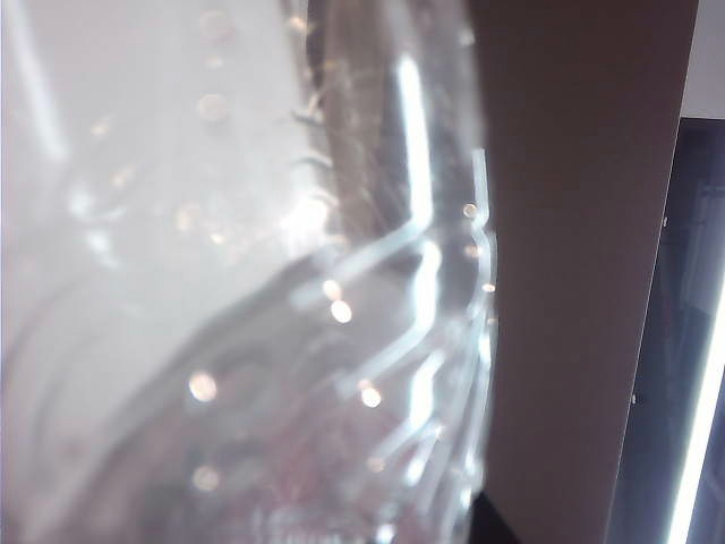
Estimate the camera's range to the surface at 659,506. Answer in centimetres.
365.9
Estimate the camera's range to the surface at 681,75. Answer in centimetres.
46.9
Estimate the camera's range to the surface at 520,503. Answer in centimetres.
52.9
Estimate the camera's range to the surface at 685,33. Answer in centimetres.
46.3
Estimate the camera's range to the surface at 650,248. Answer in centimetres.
49.4
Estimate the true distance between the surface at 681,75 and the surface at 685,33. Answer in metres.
0.037
